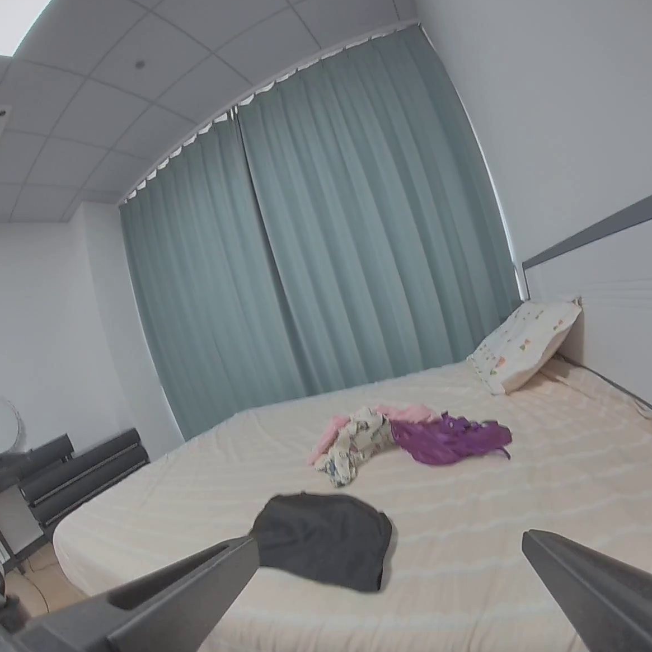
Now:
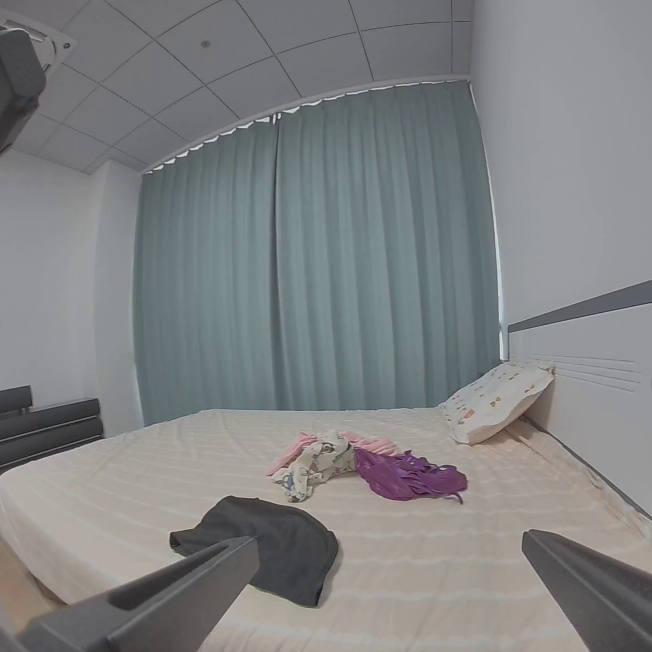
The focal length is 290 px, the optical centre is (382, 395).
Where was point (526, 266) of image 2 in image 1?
[528, 198]
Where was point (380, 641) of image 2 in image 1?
[449, 618]
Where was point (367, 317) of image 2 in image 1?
[376, 286]
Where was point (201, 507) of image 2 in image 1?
[251, 512]
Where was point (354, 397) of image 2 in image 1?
[381, 367]
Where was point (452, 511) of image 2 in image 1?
[501, 468]
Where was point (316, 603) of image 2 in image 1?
[378, 588]
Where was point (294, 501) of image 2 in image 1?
[340, 486]
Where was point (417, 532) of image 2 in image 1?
[469, 496]
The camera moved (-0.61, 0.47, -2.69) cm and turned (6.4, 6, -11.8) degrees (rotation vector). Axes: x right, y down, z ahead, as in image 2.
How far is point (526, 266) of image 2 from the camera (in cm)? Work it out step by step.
Match in image 1: (528, 198)
Lens distortion: too large to triangulate
Estimated depth ~ 117.5 cm
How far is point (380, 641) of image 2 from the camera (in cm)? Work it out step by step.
Match in image 1: (449, 618)
Lens distortion: too large to triangulate
Estimated depth ~ 29.1 cm
